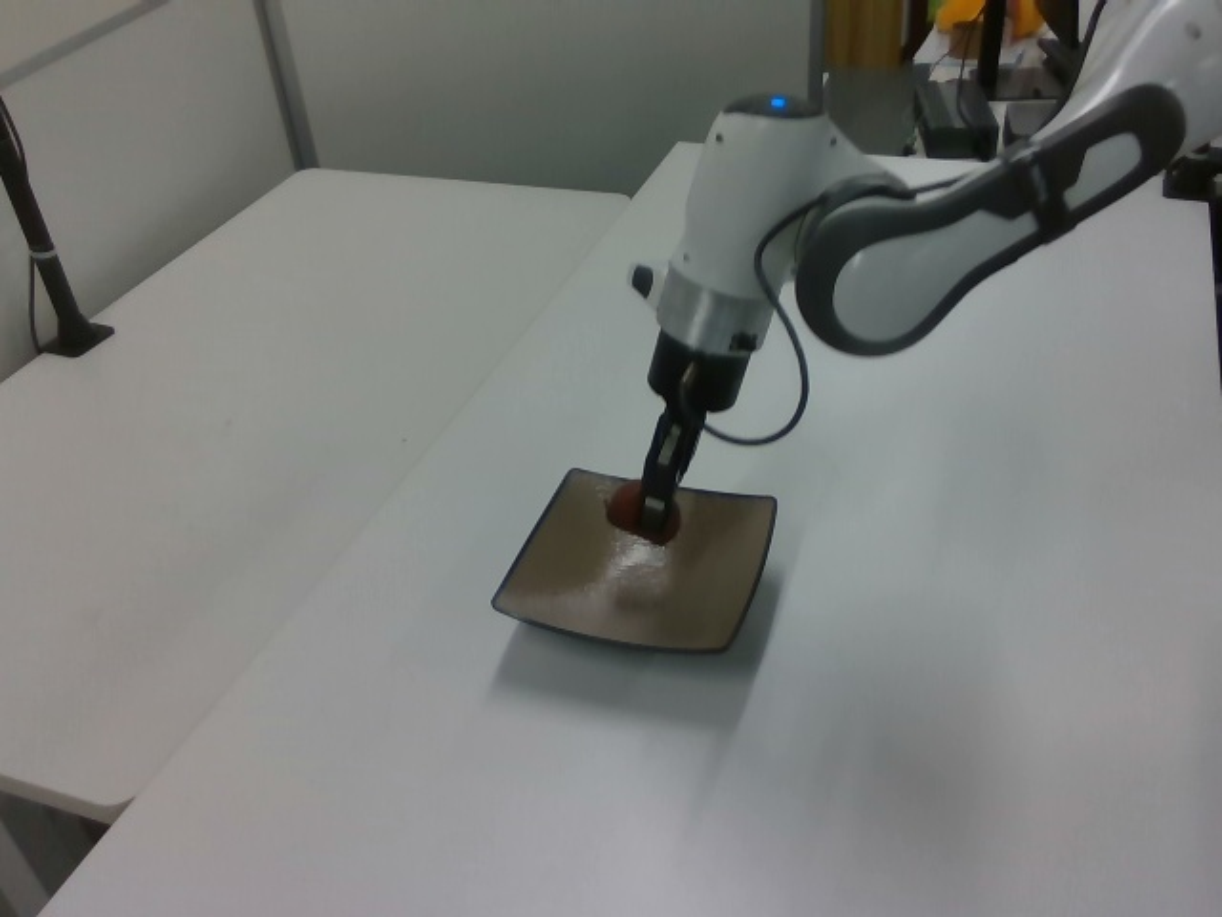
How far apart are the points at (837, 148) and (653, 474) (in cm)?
28.1
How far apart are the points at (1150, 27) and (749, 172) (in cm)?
26.9
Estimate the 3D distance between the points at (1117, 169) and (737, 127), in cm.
24.7
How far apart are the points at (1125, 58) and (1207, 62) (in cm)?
4.9
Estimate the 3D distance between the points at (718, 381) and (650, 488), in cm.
10.9
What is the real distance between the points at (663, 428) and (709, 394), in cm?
4.6
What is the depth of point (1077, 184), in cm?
73.5
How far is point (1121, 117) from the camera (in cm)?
72.3
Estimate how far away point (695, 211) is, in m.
0.84
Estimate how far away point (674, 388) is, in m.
0.90
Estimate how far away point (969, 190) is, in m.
0.74
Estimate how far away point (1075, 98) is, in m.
0.75
